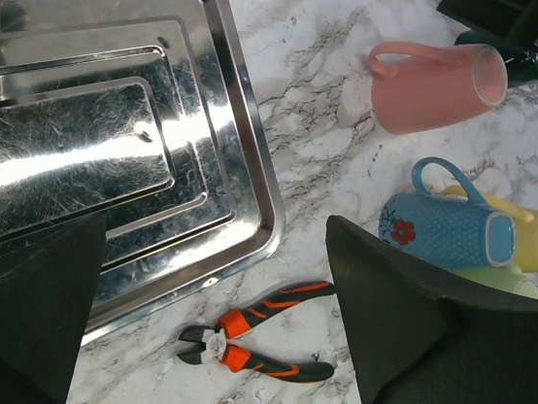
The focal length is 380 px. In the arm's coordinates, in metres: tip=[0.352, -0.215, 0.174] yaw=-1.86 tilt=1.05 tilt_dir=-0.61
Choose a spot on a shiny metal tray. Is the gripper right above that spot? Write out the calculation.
Shiny metal tray: at (116, 108)
Spot straight below the gripper: (123, 217)
Gap right in the image ~ -0.009 m
Gap up in the image ~ 0.082 m
Image right, in the arm's axes = (cos(yaw), sin(yaw)) = (cos(-1.86), sin(-1.86)) = (-0.285, -0.958)
Image up, in the arm's axes = (-sin(yaw), cos(yaw)) = (0.958, -0.285)
Move = gap right * image right + gap up * image up = -0.009 * (-0.285, -0.958) + 0.082 * (0.958, -0.285) = (0.081, -0.015) m
Target = tip + move = (0.352, -0.215) + (0.081, -0.015) = (0.433, -0.230) m
Distance to move = sqrt(0.081**2 + (-0.015)**2) = 0.082 m
Lined up (within 0.02 m)? 0.082 >= 0.02, so no
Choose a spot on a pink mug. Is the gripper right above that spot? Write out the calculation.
Pink mug: at (439, 87)
Spot straight below the gripper: (123, 217)
Gap right in the image ~ 0.273 m
Gap up in the image ~ 0.121 m
Image right, in the arm's axes = (cos(yaw), sin(yaw)) = (cos(-1.86), sin(-1.86)) = (-0.285, -0.958)
Image up, in the arm's axes = (-sin(yaw), cos(yaw)) = (0.958, -0.285)
Move = gap right * image right + gap up * image up = 0.273 * (-0.285, -0.958) + 0.121 * (0.958, -0.285) = (0.038, -0.296) m
Target = tip + move = (0.352, -0.215) + (0.038, -0.296) = (0.390, -0.511) m
Distance to move = sqrt(0.038**2 + (-0.296)**2) = 0.298 m
Lined up (within 0.02 m)? 0.298 >= 0.02, so no
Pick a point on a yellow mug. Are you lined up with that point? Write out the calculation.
Yellow mug: at (525, 218)
Spot straight below the gripper: (123, 217)
Gap right in the image ~ 0.390 m
Gap up in the image ~ -0.004 m
Image right, in the arm's axes = (cos(yaw), sin(yaw)) = (cos(-1.86), sin(-1.86)) = (-0.285, -0.958)
Image up, in the arm's axes = (-sin(yaw), cos(yaw)) = (0.958, -0.285)
Move = gap right * image right + gap up * image up = 0.390 * (-0.285, -0.958) + (-0.004) * (0.958, -0.285) = (-0.115, -0.372) m
Target = tip + move = (0.352, -0.215) + (-0.115, -0.372) = (0.237, -0.587) m
Distance to move = sqrt((-0.115)**2 + (-0.372)**2) = 0.389 m
Lined up (within 0.02 m)? 0.389 >= 0.02, so no
